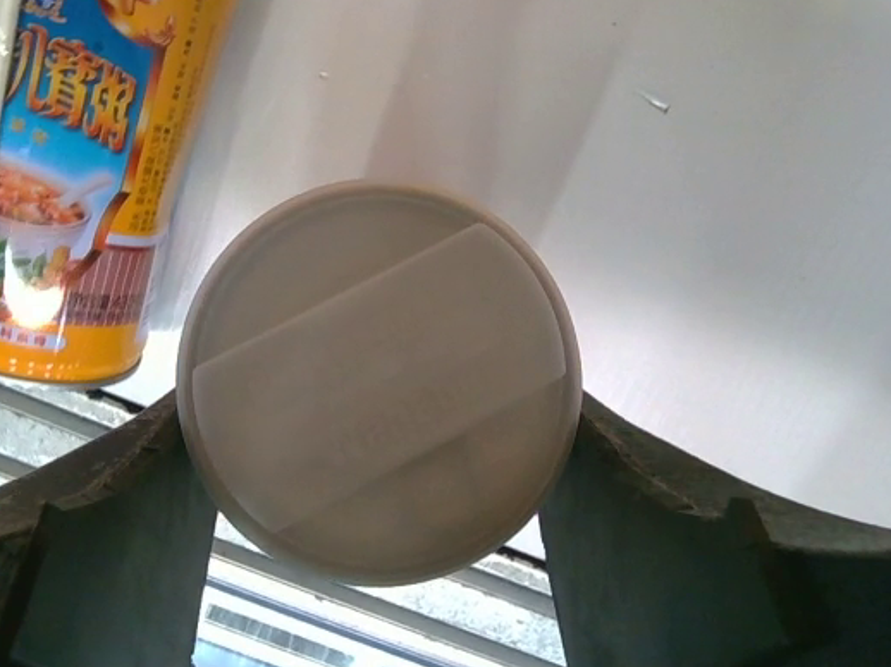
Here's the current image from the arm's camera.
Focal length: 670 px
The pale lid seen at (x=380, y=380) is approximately 0.066m in width.
